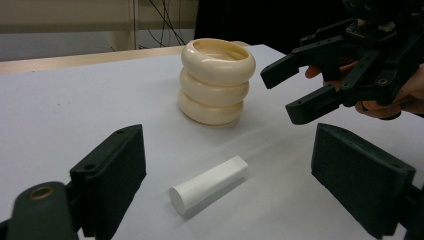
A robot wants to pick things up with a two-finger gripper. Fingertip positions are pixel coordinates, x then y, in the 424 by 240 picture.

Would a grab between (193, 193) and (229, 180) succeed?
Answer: No

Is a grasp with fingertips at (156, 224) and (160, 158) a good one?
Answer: No

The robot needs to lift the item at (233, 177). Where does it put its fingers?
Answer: [[209, 158], [219, 221]]

